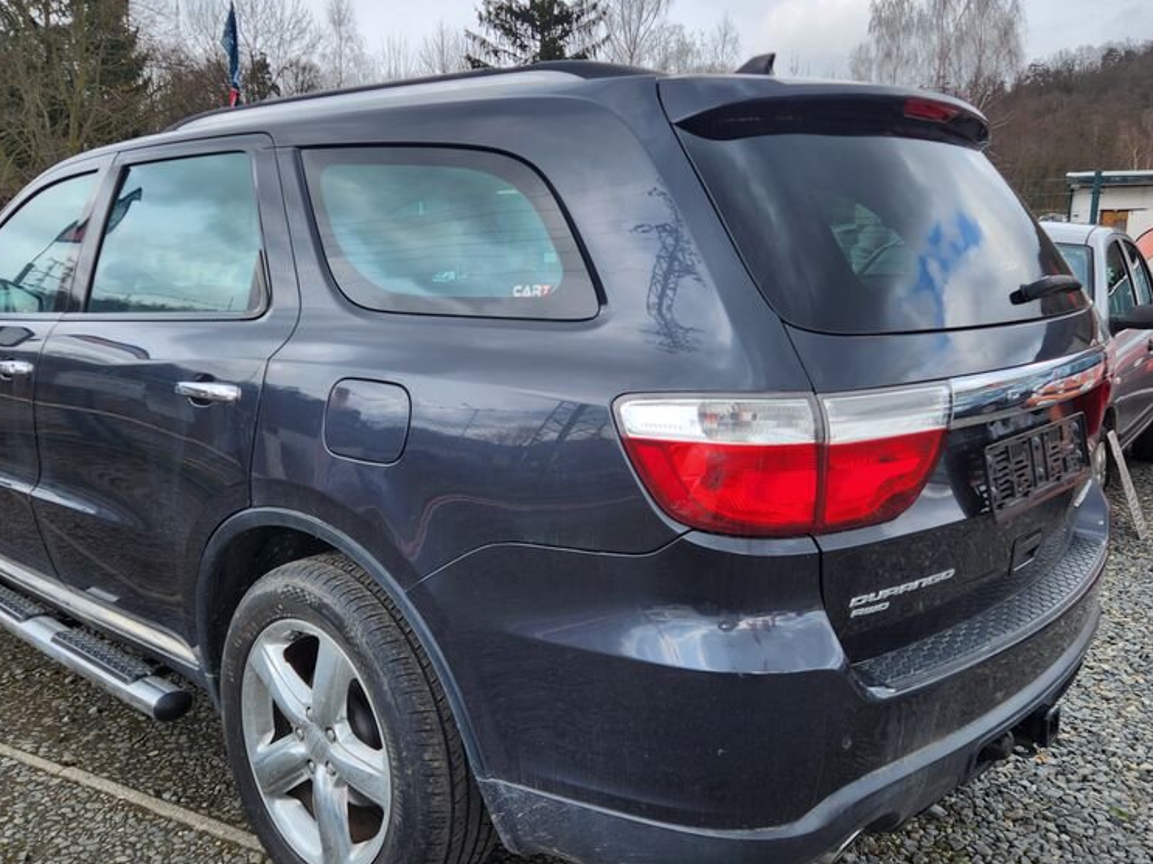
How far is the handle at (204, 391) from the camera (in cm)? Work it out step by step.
Endpoints: (175, 391), (241, 394)
True size ≈ 14.6 cm
Apparent size = √((241 − 175)² + (394 − 391)²) = 66 px
Focal length ≈ 1060 px
Depth = focal length × true size / apparent size = 1060 × 14.6 / 66 = 234.5 cm
